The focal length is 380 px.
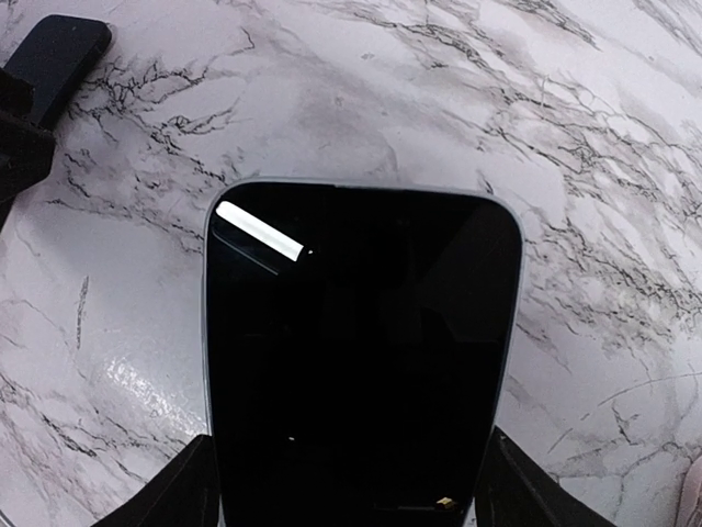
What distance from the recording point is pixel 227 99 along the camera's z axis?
0.143 metres

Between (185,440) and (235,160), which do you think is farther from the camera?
(235,160)

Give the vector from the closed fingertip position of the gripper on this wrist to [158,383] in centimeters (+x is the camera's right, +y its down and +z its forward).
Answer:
(-6.7, -0.7, 2.7)

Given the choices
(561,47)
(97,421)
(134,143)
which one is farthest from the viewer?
(561,47)

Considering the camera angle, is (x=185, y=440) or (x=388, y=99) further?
(x=388, y=99)

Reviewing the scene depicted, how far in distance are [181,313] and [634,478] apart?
0.211m

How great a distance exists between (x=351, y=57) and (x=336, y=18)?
2.7 centimetres

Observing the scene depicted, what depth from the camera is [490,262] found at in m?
0.091

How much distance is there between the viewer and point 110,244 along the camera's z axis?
129 mm

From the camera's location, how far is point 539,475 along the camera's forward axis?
64mm

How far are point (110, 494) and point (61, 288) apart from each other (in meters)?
0.086

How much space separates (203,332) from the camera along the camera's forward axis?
126mm

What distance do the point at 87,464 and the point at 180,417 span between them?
0.051 meters

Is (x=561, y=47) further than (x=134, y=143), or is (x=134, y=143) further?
(x=561, y=47)

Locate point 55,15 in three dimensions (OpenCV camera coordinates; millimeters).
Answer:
(-163, -139, 140)

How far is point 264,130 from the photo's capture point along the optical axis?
0.140 metres

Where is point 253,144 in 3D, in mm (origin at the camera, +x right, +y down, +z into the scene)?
(-34, -45, 139)

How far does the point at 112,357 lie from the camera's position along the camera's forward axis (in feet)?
0.398

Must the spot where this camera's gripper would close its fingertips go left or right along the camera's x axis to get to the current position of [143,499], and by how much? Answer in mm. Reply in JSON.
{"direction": "left", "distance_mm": 41}

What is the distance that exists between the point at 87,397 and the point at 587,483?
0.209 meters

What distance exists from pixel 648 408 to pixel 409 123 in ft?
0.557

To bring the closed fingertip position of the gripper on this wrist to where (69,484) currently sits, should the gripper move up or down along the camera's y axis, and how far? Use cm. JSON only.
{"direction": "down", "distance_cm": 4.1}

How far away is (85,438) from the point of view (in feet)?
0.374

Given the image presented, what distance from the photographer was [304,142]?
140 mm

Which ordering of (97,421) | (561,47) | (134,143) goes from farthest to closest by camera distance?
(561,47)
(134,143)
(97,421)

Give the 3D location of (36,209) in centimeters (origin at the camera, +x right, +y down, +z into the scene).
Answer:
(-13.7, -2.3, 13.0)

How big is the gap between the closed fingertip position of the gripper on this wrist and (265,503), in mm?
33
